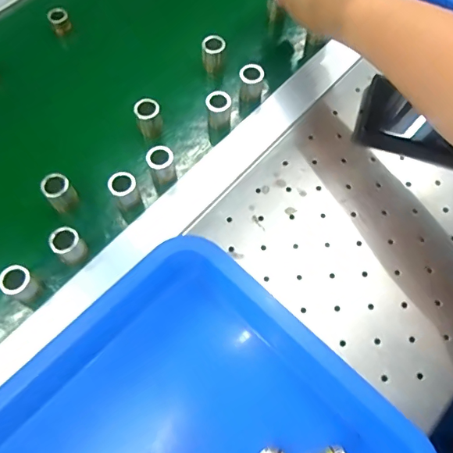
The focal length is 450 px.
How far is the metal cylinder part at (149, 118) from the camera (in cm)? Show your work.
Edges: (142, 98), (155, 138)
Actual size ~ 4.1 cm
Size in the image = sqrt((155 - 142)**2 + (138 - 98)**2) = 42 px
Distance = focal length * actual size / size in the image = 450 * 4.1 / 42 = 43.9 cm
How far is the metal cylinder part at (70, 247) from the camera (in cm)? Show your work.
Edges: (55, 229), (80, 262)
Actual size ~ 3.4 cm
Size in the image = sqrt((80 - 55)**2 + (262 - 229)**2) = 41 px
Distance = focal length * actual size / size in the image = 450 * 3.4 / 41 = 37.3 cm
